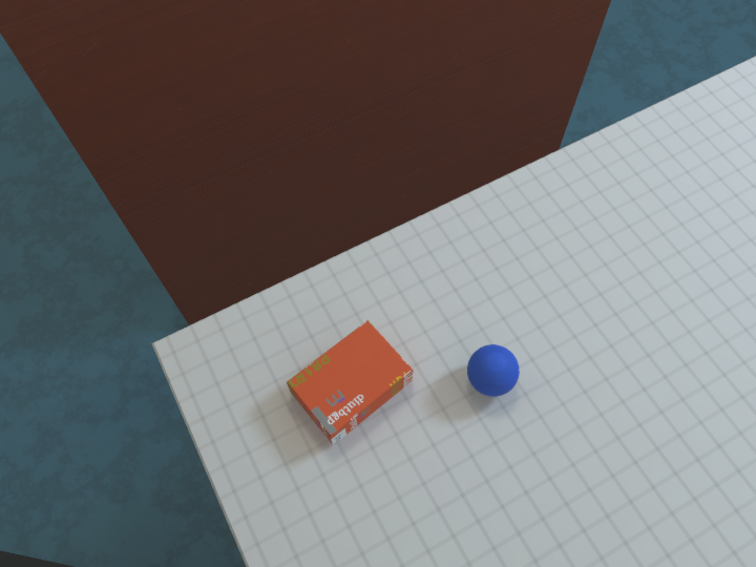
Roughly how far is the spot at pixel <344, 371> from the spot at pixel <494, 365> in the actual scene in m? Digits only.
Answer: 0.112
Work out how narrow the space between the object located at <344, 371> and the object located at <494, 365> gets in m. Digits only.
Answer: 0.042
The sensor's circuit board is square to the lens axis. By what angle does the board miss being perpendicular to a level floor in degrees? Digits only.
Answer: 63
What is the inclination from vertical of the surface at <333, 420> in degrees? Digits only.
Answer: 90
